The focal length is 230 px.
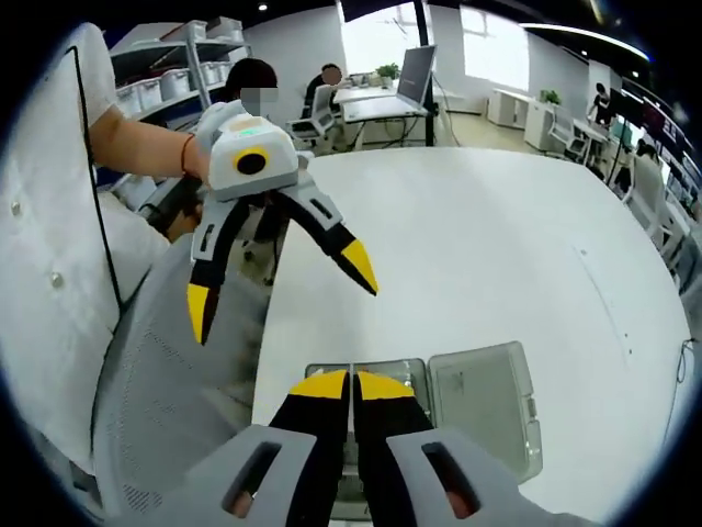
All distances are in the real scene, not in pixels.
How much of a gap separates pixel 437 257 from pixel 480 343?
0.149 m

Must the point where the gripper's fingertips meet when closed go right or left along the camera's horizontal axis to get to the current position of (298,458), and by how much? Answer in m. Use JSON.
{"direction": "left", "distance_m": 0.018}

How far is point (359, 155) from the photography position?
2.069 feet

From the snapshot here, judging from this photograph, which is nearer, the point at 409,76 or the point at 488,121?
the point at 409,76

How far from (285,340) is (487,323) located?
26.4 cm

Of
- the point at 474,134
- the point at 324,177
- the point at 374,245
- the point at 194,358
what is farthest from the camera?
the point at 474,134

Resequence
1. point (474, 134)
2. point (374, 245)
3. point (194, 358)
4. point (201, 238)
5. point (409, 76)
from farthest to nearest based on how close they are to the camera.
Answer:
point (474, 134)
point (409, 76)
point (374, 245)
point (194, 358)
point (201, 238)

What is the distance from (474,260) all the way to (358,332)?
209 millimetres

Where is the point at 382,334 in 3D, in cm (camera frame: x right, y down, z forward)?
(3.7, 8.1, 27.4)

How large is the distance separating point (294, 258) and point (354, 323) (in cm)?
16.1

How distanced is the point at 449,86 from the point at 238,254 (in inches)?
182.94

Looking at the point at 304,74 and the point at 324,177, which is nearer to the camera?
the point at 324,177

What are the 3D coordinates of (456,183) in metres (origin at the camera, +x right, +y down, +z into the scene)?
(0.243, -0.196, 0.474)

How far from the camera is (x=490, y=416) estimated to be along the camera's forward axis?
0.167m

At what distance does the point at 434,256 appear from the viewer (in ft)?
1.124

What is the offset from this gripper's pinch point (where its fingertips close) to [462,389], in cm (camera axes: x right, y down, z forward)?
(10.7, 5.9, 6.6)

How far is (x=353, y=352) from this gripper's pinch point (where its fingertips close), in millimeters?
143

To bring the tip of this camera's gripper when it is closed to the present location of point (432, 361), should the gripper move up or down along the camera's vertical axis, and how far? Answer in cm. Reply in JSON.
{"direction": "down", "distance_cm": 3.0}

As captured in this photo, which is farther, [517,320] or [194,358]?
[517,320]

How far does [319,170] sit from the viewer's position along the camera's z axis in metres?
0.596

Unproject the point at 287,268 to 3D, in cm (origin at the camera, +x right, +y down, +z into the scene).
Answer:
(-10.4, 0.0, 36.8)

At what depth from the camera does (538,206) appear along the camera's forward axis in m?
0.394

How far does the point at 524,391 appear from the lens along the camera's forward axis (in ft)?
0.555

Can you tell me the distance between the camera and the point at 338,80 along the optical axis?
237.8cm

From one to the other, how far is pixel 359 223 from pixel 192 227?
5.437 feet

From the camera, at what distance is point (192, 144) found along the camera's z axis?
212 mm

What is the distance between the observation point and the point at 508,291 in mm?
280
